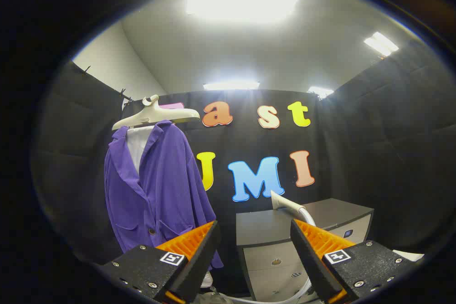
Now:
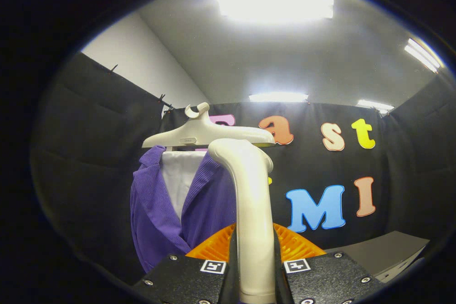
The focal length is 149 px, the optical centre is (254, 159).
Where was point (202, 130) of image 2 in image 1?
[154, 113]
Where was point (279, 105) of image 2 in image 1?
[222, 92]
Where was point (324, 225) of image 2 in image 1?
[265, 193]
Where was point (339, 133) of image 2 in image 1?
[274, 113]
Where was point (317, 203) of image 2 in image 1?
[255, 173]
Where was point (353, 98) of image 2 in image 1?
[305, 85]
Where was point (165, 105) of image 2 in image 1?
[125, 98]
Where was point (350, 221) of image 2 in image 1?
[288, 189]
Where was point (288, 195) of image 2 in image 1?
[229, 166]
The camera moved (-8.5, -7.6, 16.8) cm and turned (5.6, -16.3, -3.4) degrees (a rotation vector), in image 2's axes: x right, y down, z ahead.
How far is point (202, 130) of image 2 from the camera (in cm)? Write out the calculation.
Same point in image 1: (154, 113)
Lens distortion: too large to triangulate
Estimated depth ~ 35.4 cm
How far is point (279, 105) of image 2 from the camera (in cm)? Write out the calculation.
Same point in image 1: (222, 92)
Lens distortion: too large to triangulate
Estimated depth ~ 102.6 cm
